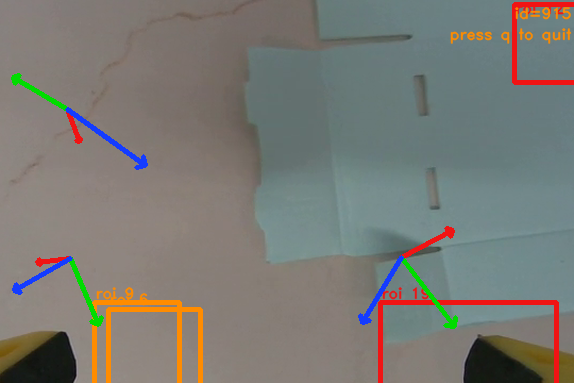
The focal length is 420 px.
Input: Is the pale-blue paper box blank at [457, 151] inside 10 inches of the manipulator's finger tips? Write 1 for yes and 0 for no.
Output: 1
